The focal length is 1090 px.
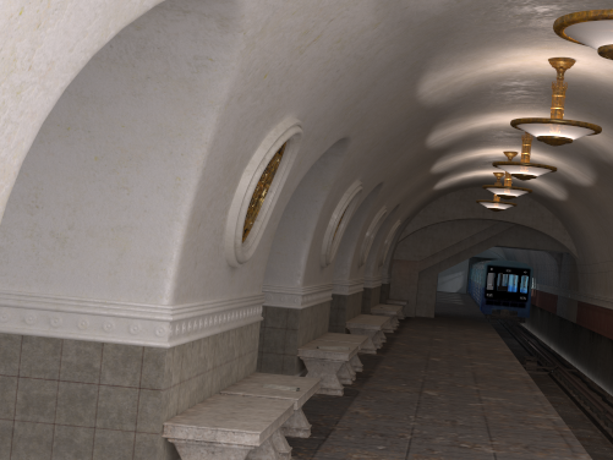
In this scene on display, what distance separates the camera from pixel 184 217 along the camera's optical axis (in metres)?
6.74

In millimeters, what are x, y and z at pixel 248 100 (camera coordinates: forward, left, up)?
(6862, 352, 804)

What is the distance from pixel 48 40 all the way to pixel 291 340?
9050 millimetres

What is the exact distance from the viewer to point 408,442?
979 cm

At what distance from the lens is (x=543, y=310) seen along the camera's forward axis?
42777mm

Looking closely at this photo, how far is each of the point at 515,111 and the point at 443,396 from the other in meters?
4.77

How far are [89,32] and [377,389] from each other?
9953 millimetres

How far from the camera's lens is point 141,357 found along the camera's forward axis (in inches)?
266

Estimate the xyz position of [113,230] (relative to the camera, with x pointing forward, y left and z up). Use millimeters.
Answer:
(6802, 1170, -5)

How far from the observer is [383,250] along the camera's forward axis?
2568 centimetres

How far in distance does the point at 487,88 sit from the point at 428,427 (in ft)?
15.5

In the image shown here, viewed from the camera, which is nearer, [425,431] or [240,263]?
[240,263]

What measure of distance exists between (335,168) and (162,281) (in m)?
5.58

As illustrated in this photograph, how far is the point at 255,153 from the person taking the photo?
7.84 m

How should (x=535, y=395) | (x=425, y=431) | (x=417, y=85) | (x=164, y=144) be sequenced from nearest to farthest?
(x=164, y=144)
(x=425, y=431)
(x=417, y=85)
(x=535, y=395)

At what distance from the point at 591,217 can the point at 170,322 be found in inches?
757

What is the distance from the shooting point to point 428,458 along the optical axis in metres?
9.05

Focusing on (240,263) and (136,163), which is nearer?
(136,163)

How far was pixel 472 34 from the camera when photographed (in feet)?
32.8

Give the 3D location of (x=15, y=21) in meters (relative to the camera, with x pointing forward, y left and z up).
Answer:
(3.61, 0.92, 0.67)

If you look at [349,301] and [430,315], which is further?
[430,315]

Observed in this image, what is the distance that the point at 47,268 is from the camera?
6.87 metres

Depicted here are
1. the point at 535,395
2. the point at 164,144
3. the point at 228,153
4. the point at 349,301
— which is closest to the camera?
the point at 164,144
